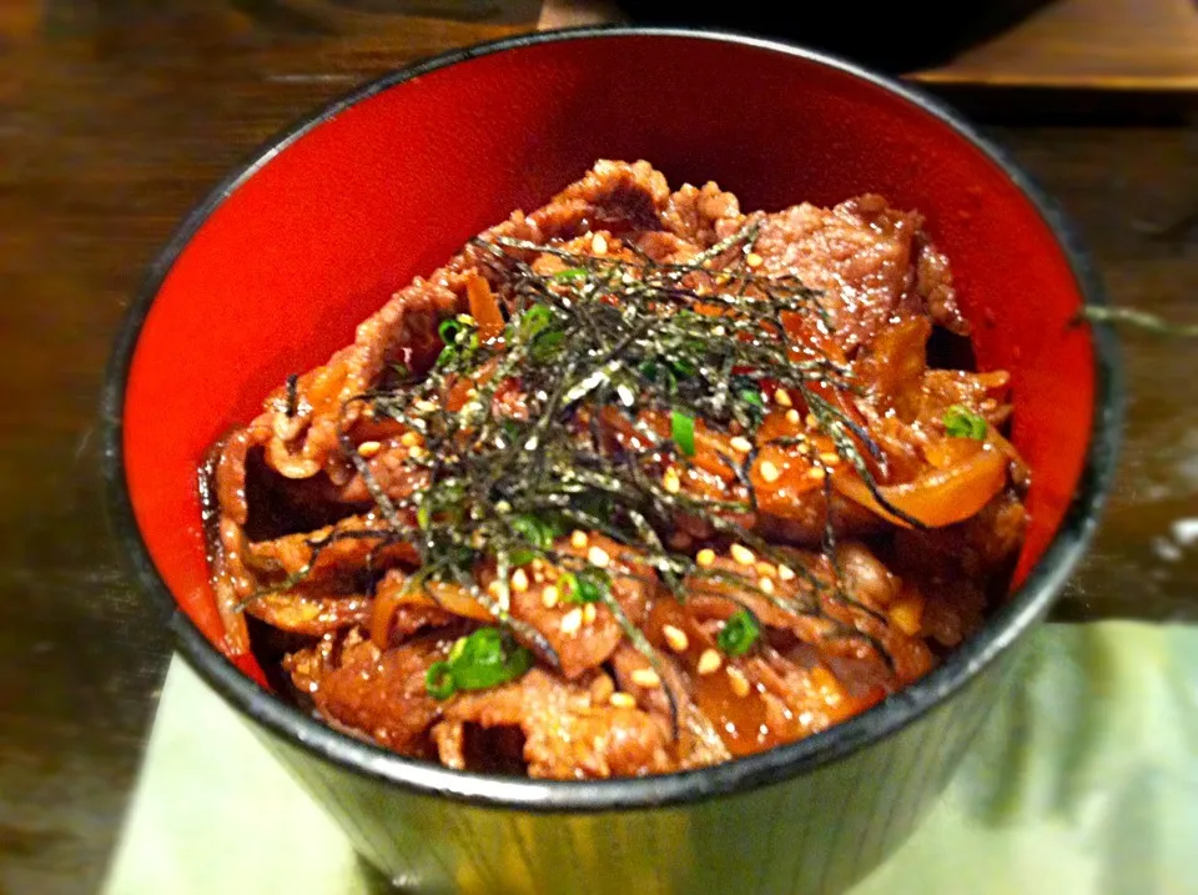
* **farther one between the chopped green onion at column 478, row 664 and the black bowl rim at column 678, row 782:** The chopped green onion
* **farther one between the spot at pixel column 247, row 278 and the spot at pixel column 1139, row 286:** The spot at pixel column 1139, row 286
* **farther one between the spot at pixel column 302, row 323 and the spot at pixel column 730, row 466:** The spot at pixel column 302, row 323
